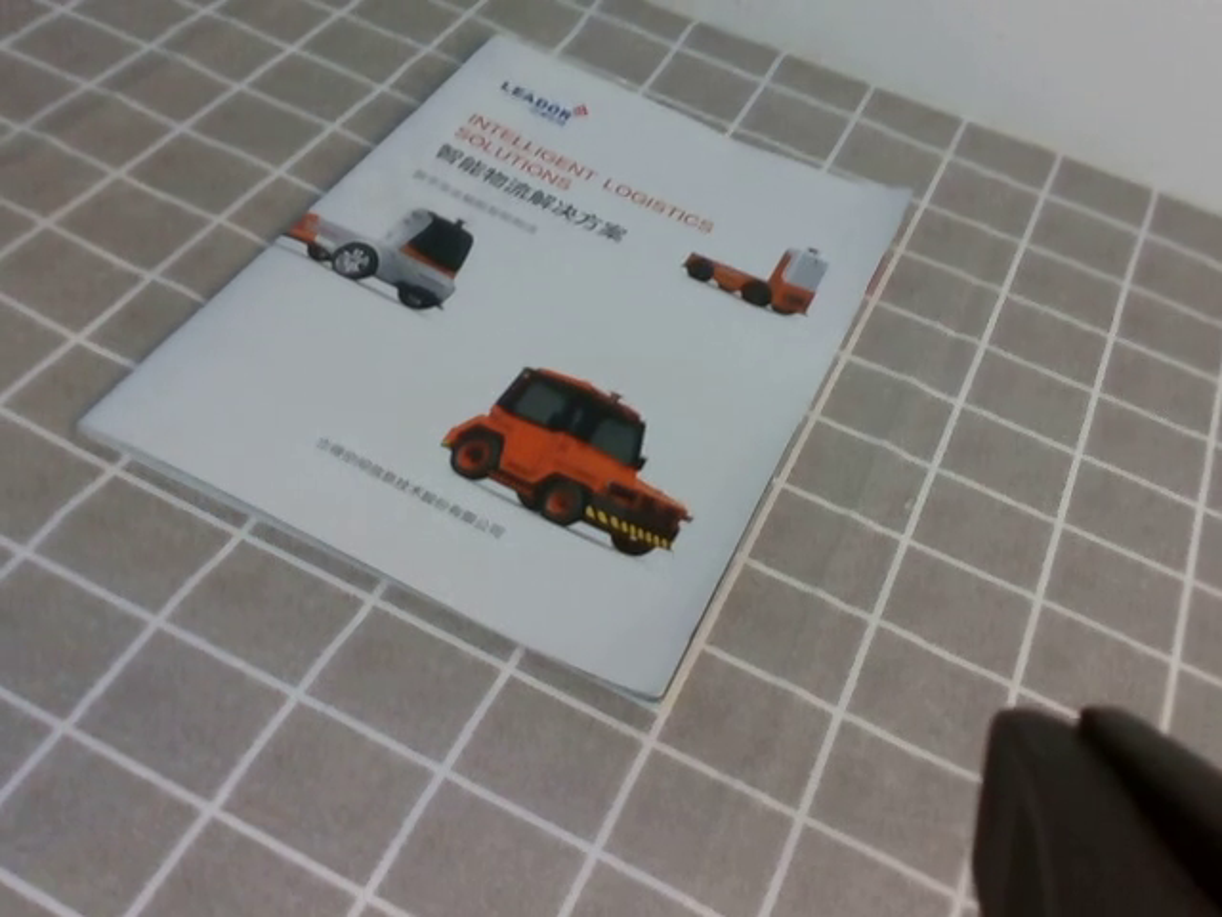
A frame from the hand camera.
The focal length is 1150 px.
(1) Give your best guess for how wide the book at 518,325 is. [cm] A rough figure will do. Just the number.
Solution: 22
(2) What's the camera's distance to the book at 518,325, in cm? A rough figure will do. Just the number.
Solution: 45
